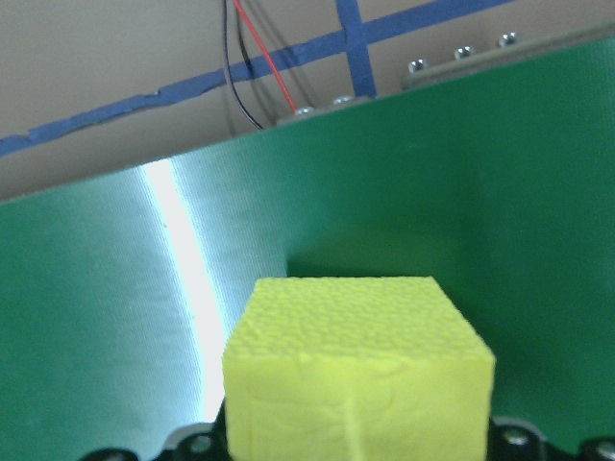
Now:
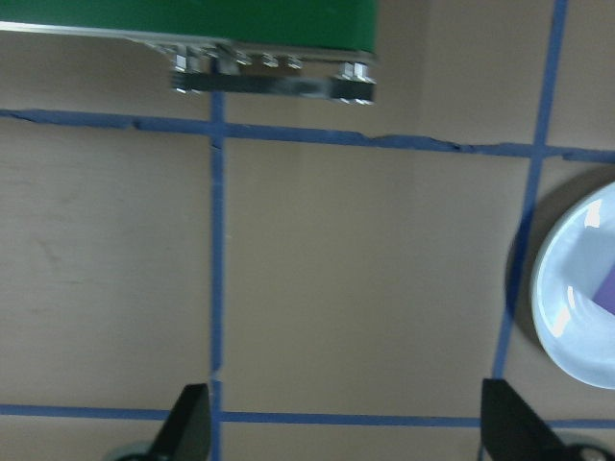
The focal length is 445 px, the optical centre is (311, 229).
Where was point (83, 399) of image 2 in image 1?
out of view
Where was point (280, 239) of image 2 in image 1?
out of view
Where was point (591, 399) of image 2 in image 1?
out of view
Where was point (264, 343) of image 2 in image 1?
out of view
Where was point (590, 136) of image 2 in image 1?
out of view
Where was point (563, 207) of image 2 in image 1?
out of view
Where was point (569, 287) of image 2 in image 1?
out of view
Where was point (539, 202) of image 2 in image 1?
out of view
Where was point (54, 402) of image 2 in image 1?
out of view
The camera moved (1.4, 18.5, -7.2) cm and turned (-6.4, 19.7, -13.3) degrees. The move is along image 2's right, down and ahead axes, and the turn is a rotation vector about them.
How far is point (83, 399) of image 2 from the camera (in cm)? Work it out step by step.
Match in image 1: out of view, so can't triangulate
Depth ≈ 38.1 cm
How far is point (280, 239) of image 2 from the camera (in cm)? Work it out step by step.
Match in image 1: out of view, so can't triangulate
Depth ≈ 35.3 cm
